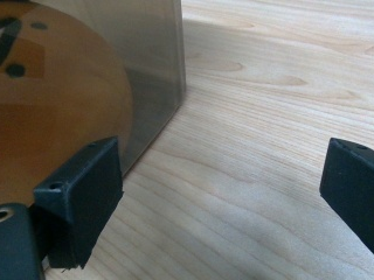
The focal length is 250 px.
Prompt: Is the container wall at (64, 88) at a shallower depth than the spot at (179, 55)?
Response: yes

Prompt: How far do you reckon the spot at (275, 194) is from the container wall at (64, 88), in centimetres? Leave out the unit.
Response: 11.4

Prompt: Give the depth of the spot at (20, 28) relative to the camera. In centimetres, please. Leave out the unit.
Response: 8.6

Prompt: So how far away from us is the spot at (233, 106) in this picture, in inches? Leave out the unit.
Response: 7.1

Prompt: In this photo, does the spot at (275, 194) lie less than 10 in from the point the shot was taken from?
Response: yes

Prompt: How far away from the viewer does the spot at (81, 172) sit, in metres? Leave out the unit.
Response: 0.070

